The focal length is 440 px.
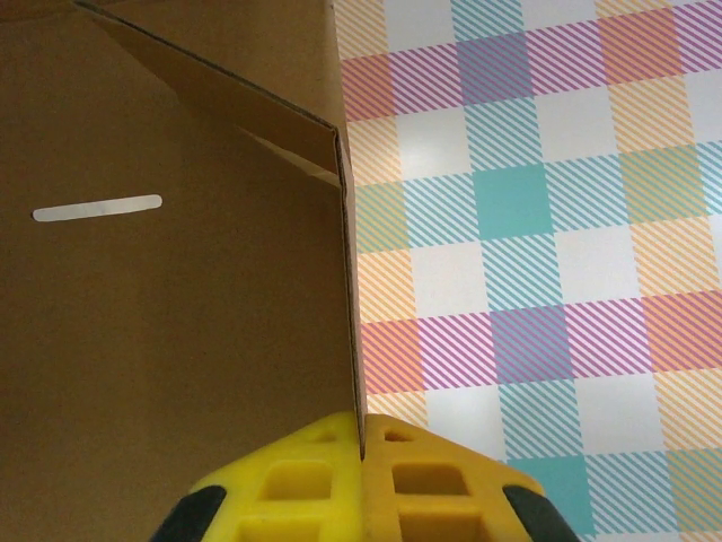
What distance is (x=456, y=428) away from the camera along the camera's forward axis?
0.530m

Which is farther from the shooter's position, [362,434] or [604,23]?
[604,23]

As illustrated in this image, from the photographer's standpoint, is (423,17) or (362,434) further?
(423,17)

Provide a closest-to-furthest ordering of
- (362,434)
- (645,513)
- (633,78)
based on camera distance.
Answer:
(362,434), (645,513), (633,78)

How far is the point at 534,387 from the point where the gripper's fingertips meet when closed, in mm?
490

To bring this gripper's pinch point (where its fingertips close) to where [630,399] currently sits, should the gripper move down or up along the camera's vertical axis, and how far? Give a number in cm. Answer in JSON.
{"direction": "down", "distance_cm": 11.2}

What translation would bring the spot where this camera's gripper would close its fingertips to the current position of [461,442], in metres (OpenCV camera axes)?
(0.125, 0.167, 0.435)

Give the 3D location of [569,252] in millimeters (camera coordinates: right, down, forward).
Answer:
(257, -24, 532)

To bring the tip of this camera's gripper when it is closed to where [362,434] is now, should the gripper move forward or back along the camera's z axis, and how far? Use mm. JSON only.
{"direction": "back", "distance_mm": 17}

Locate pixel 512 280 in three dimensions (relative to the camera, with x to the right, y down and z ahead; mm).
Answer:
(191, 10, 537)

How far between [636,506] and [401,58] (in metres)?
0.611

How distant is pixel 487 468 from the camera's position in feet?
0.224

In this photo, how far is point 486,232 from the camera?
0.546m

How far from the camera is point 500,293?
1.764 feet

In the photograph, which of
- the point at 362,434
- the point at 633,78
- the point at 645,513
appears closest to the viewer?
the point at 362,434

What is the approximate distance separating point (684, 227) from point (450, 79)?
33.3cm

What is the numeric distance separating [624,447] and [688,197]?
11.95 inches

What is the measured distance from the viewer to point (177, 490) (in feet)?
0.363

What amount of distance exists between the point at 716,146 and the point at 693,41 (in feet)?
0.435

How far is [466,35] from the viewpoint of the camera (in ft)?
1.873

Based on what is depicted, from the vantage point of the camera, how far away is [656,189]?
0.525 metres

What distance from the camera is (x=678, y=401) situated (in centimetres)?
50.3

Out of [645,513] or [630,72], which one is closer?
[645,513]

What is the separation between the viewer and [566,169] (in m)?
0.540

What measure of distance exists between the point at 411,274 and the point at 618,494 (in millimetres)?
345

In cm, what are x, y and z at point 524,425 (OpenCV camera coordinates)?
(19.9, 18.0, 52.1)

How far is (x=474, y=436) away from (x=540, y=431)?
77 mm
